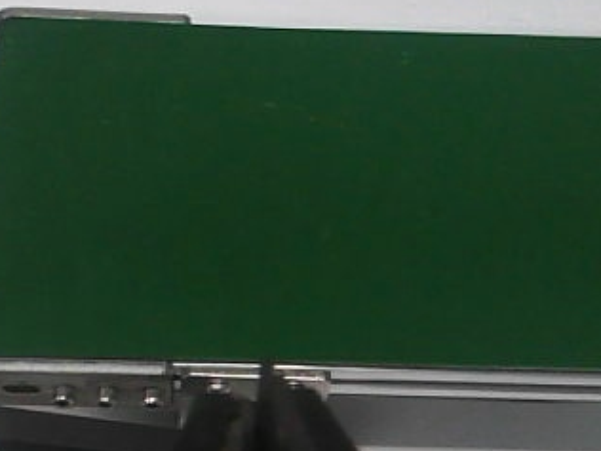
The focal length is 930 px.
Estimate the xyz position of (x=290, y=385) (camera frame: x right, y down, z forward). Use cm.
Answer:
(-0.3, 5.2, 30.3)

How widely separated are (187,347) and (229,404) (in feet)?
0.65

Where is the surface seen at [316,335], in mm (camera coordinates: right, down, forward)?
(5, 37, 310)

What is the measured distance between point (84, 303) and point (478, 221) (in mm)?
142

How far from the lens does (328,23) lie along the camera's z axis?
486 millimetres

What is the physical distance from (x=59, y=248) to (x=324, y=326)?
0.10m

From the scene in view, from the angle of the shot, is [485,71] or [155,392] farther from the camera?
[485,71]

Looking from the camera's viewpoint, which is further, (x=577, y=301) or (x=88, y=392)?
(x=577, y=301)

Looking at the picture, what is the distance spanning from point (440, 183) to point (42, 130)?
0.15 metres

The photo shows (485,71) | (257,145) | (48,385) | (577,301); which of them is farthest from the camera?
(485,71)

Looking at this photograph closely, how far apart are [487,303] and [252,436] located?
0.769 ft

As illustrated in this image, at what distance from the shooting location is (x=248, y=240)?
328 millimetres

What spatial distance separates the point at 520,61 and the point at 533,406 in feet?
0.46

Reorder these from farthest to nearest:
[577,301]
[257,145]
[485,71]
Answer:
[485,71], [257,145], [577,301]

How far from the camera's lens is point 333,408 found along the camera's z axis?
375 mm

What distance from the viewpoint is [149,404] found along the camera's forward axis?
0.30m

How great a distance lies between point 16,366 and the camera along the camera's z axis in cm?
29.2

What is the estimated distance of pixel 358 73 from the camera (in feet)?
1.23

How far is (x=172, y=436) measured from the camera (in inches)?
11.89

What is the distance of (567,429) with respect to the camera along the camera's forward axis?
1.240 feet

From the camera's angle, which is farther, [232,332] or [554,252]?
[554,252]

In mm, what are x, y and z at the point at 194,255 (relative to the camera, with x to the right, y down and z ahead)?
(-37, 11, 323)

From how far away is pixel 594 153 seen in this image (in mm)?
363
